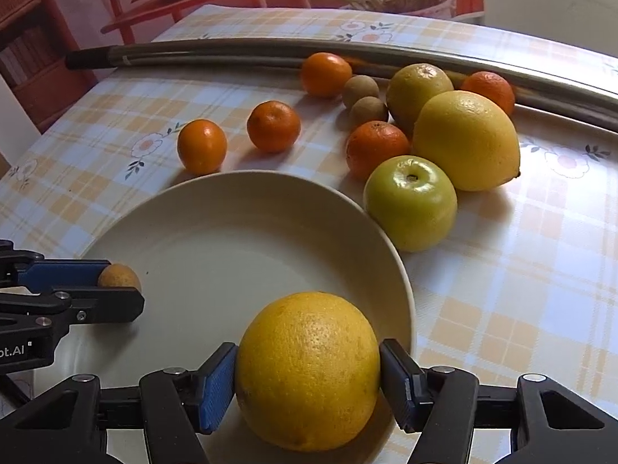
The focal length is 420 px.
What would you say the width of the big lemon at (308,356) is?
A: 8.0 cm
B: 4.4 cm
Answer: B
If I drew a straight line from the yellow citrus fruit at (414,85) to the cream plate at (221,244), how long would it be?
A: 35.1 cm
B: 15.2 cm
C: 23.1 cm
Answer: B
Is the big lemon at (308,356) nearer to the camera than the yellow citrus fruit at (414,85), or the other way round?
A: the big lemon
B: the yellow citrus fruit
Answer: A
